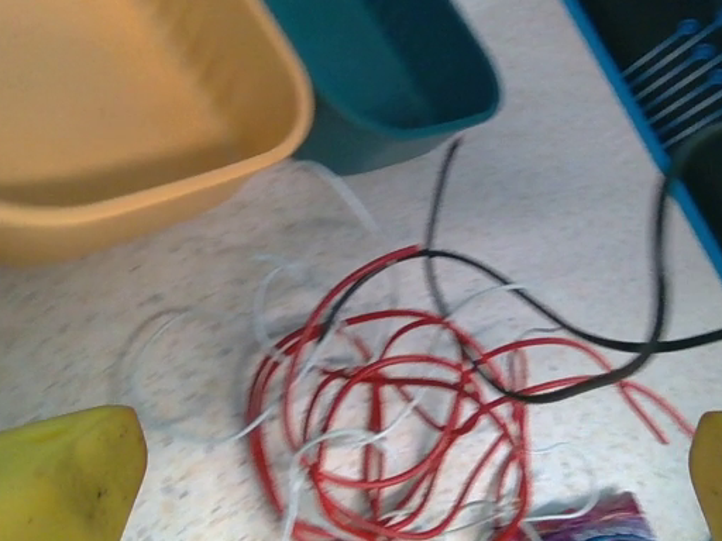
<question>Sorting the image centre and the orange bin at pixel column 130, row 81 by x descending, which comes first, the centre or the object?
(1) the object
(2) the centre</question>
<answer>(2)</answer>
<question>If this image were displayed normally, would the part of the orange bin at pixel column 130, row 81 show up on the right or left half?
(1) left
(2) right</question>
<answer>(1)</answer>
